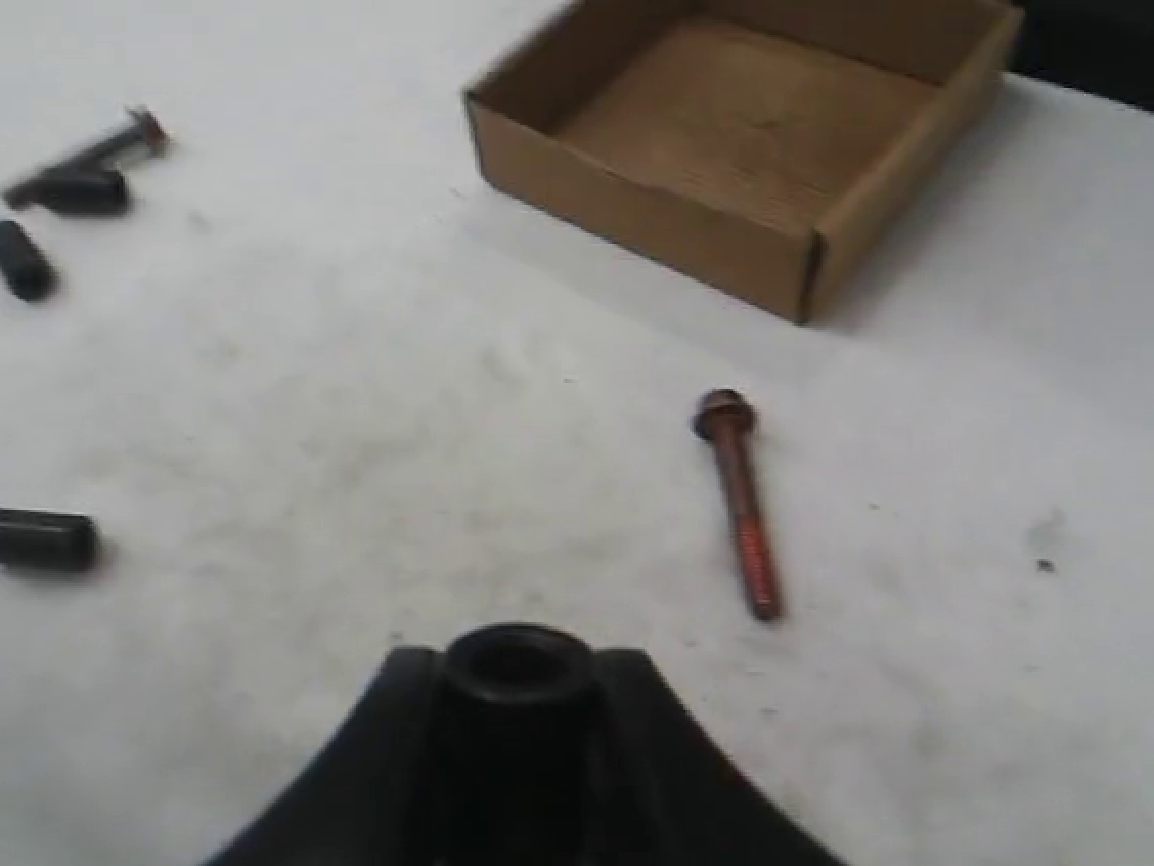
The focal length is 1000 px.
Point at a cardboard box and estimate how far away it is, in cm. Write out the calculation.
Position in the image: (739, 142)
Opposite edges: (479, 160), (938, 160)
Span in pixels = 938 - 479 = 459 px
Physical span ≈ 17.3 cm
Depth = focal length · physical span / span in pixels = 1000 · 17.3 / 459 = 37.7 cm
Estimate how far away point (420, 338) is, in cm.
36.7
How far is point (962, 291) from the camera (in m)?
0.350
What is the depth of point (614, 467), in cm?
32.2
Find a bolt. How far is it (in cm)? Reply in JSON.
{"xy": [727, 418], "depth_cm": 31.4}
